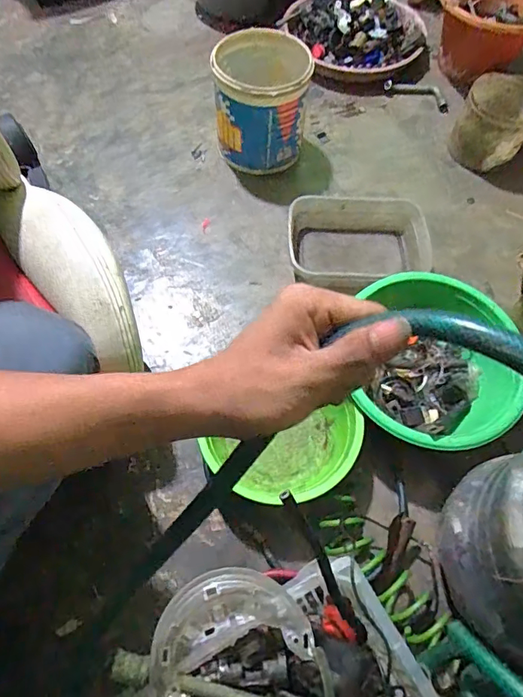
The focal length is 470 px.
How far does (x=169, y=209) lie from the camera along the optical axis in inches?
35.99

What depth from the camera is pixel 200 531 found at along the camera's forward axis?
66.3 centimetres

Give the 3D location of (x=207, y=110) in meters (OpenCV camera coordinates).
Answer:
(-0.115, -0.505, 0.984)

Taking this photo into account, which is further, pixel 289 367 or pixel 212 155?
pixel 212 155

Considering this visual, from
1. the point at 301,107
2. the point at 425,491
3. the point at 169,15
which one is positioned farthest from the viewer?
the point at 169,15

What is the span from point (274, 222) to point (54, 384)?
65.2 cm

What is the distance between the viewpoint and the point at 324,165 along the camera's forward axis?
932 mm

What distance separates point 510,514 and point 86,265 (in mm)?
534

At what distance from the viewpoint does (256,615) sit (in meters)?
0.467

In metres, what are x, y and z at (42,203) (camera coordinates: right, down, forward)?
(-0.290, -0.192, 0.616)

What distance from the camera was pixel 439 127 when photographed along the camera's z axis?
1066 mm

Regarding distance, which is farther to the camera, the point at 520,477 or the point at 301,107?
the point at 301,107

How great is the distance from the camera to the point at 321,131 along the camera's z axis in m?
1.016

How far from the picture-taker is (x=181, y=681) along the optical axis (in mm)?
453

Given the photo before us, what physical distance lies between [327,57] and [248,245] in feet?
1.805

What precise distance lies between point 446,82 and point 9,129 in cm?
96.1

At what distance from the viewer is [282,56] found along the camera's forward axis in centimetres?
85.4

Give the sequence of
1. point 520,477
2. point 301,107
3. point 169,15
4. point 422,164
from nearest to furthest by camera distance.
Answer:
point 520,477, point 301,107, point 422,164, point 169,15

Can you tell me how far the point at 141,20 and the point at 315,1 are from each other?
427 mm

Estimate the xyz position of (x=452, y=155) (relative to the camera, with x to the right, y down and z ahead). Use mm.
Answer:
(393, -399, 955)

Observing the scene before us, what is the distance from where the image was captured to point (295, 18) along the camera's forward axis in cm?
114.5

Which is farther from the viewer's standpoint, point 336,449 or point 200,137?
point 200,137

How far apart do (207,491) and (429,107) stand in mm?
978
